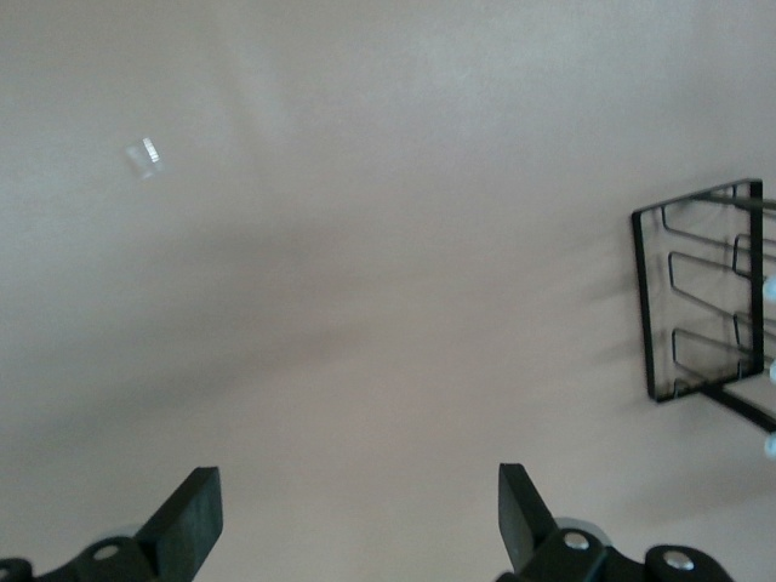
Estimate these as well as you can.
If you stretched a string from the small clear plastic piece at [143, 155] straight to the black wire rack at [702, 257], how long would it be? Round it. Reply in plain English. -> About 0.56 m, straight-line.
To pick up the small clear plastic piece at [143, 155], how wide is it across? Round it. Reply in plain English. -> 0.03 m
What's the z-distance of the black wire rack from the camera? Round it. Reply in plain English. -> 0.49 m or so.
